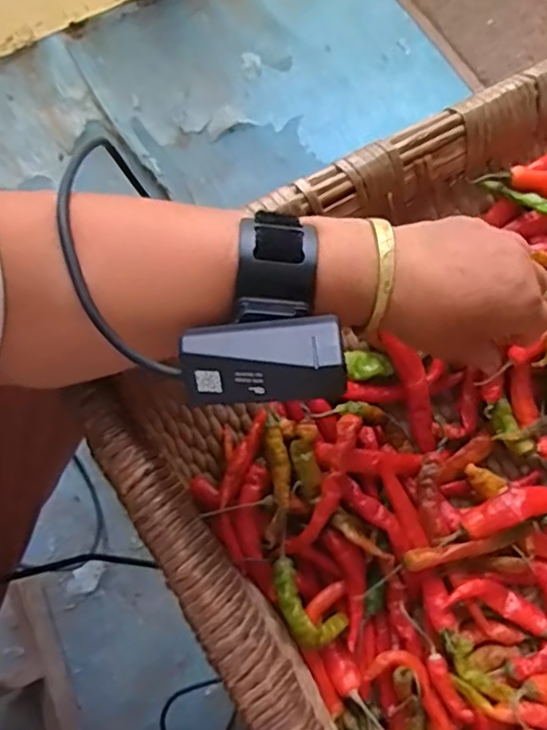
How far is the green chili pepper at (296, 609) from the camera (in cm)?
35.9
